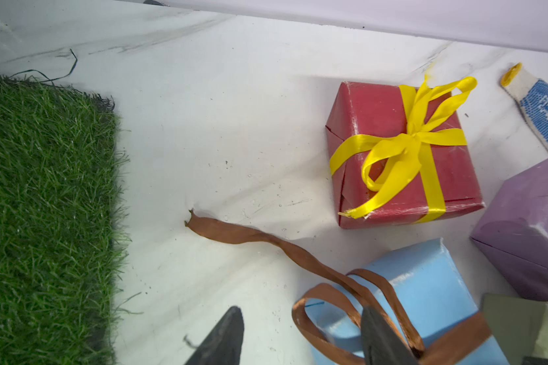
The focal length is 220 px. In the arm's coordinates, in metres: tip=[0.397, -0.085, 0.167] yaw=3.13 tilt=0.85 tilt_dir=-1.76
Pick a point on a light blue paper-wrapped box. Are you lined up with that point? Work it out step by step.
Light blue paper-wrapped box: at (419, 269)
Going straight down, the gripper lands at: (278, 298)
Error right in the image ≈ 0.110 m
Error up in the image ≈ 0.023 m
Image right, in the arm's axes = (cos(yaw), sin(yaw)) = (cos(3.13), sin(3.13)) = (-1.000, 0.012)
Image up, in the arm's axes = (-sin(yaw), cos(yaw)) = (-0.012, -1.000)
Move = error right × image right + error up × image up = 0.110 × (-1.000, 0.012) + 0.023 × (-0.012, -1.000) = (-0.110, -0.022) m
New position = tip + move = (0.397, -0.085) + (-0.110, -0.022) = (0.287, -0.107) m
Distance to move = √((-0.110)² + (-0.022)²) = 0.112 m
Lined up (within 0.02 m)? 0.112 ≥ 0.02, so no
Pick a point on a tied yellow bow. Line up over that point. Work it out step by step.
Tied yellow bow: at (406, 149)
Going straight down, the gripper lands at: (278, 298)
Error right in the image ≈ 0.106 m
Error up in the image ≈ 0.122 m
Image right, in the arm's axes = (cos(yaw), sin(yaw)) = (cos(3.13), sin(3.13)) = (-1.000, 0.012)
Image up, in the arm's axes = (-sin(yaw), cos(yaw)) = (-0.012, -1.000)
Move = error right × image right + error up × image up = 0.106 × (-1.000, 0.012) + 0.122 × (-0.012, -1.000) = (-0.107, -0.121) m
New position = tip + move = (0.397, -0.085) + (-0.107, -0.121) = (0.290, -0.206) m
Distance to move = √((-0.107)² + (-0.121)²) = 0.162 m
Already lined up (within 0.02 m)? 0.162 ≥ 0.02, so no
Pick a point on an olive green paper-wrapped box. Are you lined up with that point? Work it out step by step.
Olive green paper-wrapped box: at (533, 328)
Going straight down, the gripper lands at: (278, 298)
Error right in the image ≈ 0.239 m
Error up in the image ≈ -0.025 m
Image right, in the arm's axes = (cos(yaw), sin(yaw)) = (cos(3.13), sin(3.13)) = (-1.000, 0.012)
Image up, in the arm's axes = (-sin(yaw), cos(yaw)) = (-0.012, -1.000)
Move = error right × image right + error up × image up = 0.239 × (-1.000, 0.012) + (-0.025) × (-0.012, -1.000) = (-0.239, 0.028) m
New position = tip + move = (0.397, -0.085) + (-0.239, 0.028) = (0.158, -0.057) m
Distance to move = √((-0.239)² + 0.028²) = 0.241 m
Lined up (within 0.02 m)? 0.241 ≥ 0.02, so no
